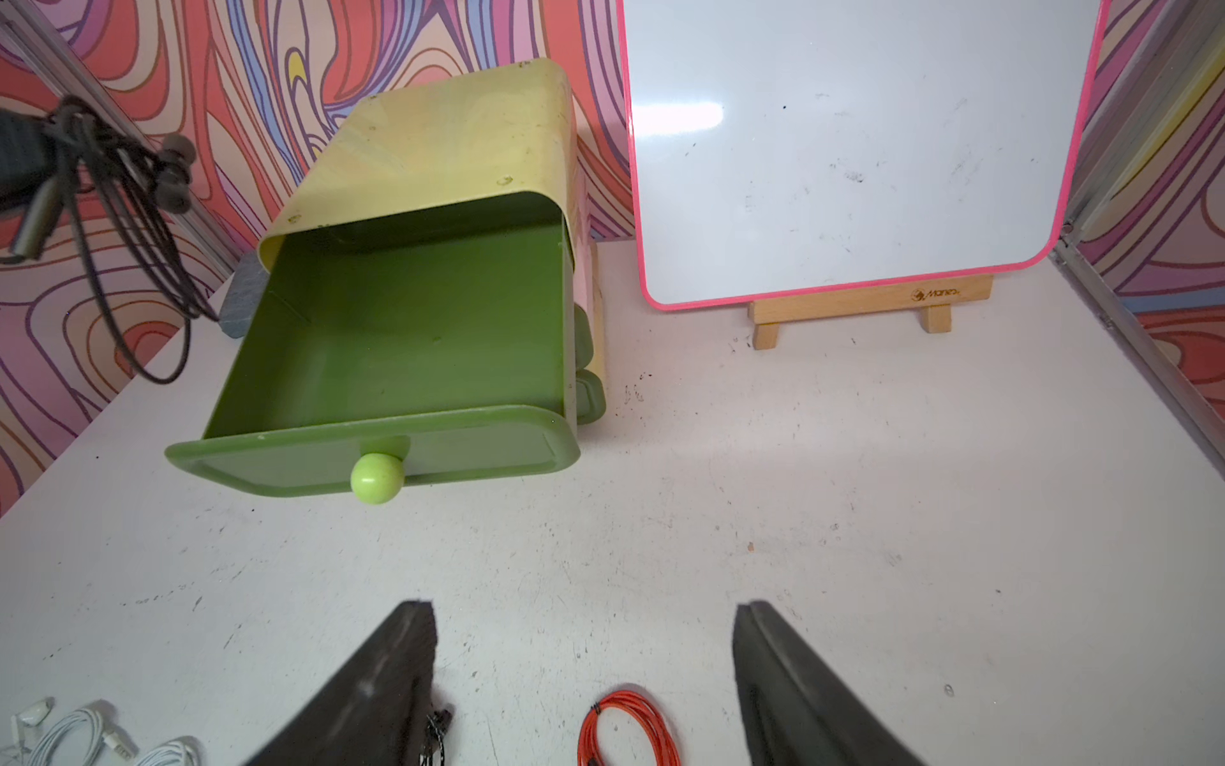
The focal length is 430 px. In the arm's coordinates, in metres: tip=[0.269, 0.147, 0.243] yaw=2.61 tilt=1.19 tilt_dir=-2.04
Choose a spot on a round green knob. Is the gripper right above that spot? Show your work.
Round green knob: pixel (376, 480)
Where the gripper would land: (650, 730)
Gap right in the image ≈ -0.114 m
Gap up in the image ≈ 0.077 m
Image right, in the arm's axes = (cos(yaw), sin(yaw)) = (cos(2.61), sin(2.61)) = (-0.862, 0.507)
Image up, in the arm's axes = (-sin(yaw), cos(yaw)) = (-0.507, -0.862)
Move = gap right × image right + gap up × image up = -0.114 × (-0.862, 0.507) + 0.077 × (-0.507, -0.862) = (0.059, -0.124) m
Target = tip + move = (0.269, 0.147) + (0.059, -0.124) = (0.328, 0.023) m
Length of the move = √(0.059² + (-0.124)²) = 0.137 m
Lined up (within 0.02 m)? 0.137 ≥ 0.02, so no
